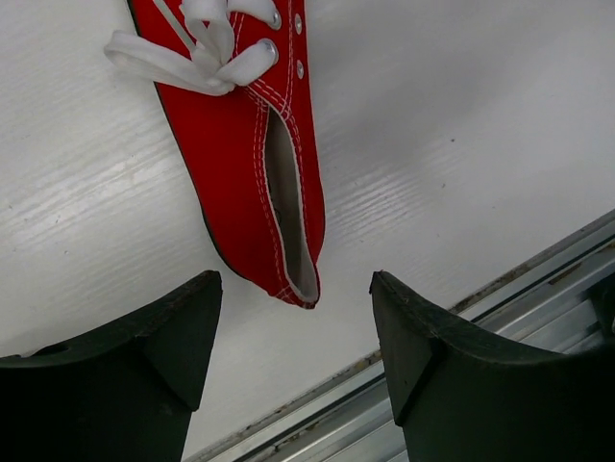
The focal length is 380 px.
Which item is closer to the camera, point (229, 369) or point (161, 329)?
point (161, 329)

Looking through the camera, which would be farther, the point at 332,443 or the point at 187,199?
the point at 332,443

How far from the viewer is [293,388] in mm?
247

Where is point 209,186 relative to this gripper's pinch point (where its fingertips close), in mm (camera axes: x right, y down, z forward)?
(-43, -40, 32)

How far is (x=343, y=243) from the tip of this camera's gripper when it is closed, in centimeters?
8.9

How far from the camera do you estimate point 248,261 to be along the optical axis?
18.2cm

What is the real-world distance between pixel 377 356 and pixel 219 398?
107 millimetres

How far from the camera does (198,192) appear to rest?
187mm

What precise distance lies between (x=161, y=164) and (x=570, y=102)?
25.7cm

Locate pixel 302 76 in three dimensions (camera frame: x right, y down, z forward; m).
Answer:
(-0.004, -0.072, 0.169)

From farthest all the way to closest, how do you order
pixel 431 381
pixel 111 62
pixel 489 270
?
pixel 489 270 → pixel 111 62 → pixel 431 381

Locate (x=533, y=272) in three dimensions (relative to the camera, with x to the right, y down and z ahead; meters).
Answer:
(0.158, 0.026, 0.263)

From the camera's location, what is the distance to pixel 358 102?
8.57 inches

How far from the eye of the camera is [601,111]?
0.808 ft

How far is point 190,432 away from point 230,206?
10.1 cm

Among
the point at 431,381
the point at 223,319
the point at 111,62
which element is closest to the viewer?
the point at 431,381

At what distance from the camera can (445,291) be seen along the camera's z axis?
25.3 centimetres

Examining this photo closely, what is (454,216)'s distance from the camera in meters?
0.24

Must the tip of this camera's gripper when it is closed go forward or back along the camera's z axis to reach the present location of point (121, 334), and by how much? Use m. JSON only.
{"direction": "back", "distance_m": 0.065}

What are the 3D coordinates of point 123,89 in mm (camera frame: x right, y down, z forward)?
(-98, -77, 195)

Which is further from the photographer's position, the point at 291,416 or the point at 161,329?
the point at 291,416

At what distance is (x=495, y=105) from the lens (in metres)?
0.23

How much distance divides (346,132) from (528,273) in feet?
0.54

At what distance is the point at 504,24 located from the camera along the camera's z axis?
0.22m

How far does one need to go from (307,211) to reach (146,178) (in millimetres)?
100

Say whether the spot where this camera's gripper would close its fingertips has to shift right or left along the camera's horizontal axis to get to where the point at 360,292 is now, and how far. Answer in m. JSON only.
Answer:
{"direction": "right", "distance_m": 0.038}

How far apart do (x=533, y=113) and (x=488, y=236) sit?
83 mm
